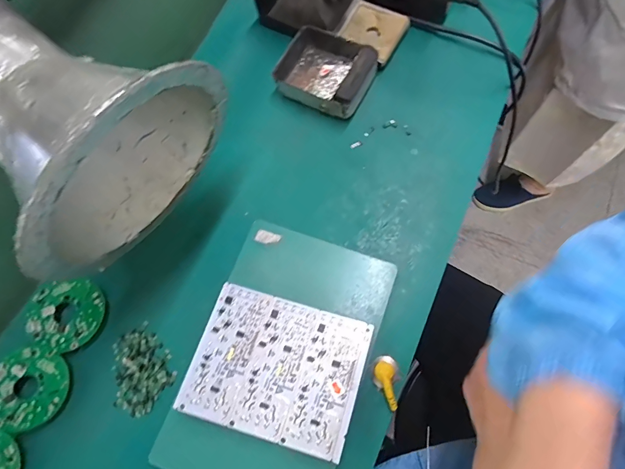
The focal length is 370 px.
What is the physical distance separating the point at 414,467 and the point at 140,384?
340 mm

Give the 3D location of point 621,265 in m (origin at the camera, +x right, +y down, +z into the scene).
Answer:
(0.207, 0.021, 0.228)

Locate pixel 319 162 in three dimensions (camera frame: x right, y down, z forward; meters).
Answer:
(0.009, -0.075, 0.384)

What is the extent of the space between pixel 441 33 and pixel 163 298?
1.348 ft

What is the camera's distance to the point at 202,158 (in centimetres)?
34.3

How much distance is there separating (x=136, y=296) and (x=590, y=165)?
2.897 feet

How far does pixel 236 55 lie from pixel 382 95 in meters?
0.174

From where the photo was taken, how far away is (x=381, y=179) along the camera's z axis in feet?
1.210

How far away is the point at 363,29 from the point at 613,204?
1.029 m

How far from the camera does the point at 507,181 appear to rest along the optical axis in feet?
3.388

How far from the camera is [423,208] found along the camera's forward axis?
35.4 centimetres

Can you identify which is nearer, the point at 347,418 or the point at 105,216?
the point at 347,418

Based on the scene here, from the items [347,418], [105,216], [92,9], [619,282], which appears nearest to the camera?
[619,282]

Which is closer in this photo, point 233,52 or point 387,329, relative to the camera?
point 387,329

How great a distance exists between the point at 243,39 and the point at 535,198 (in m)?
0.934

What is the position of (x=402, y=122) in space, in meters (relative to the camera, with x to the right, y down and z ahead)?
(0.097, -0.119, 0.385)

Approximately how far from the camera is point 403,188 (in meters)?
0.362

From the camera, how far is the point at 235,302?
32.8 centimetres

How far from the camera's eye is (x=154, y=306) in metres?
0.360

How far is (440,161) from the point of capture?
1.193 feet

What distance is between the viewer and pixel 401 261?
1.120 ft

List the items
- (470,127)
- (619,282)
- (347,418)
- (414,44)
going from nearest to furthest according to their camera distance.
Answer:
(619,282) < (347,418) < (470,127) < (414,44)

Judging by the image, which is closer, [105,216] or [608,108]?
[105,216]
